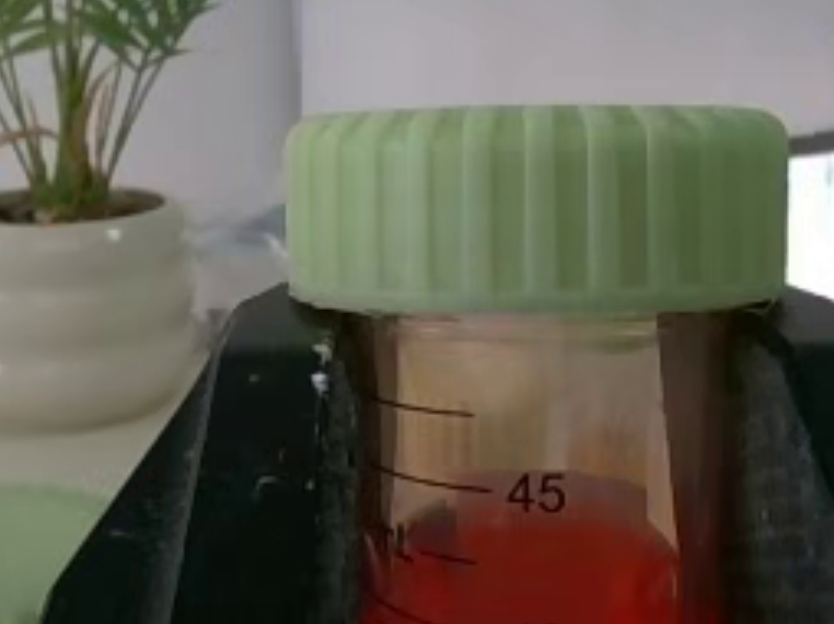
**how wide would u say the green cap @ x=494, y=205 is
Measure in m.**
Probably around 0.011 meters.

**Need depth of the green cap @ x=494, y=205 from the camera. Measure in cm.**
About 7.4 centimeters.

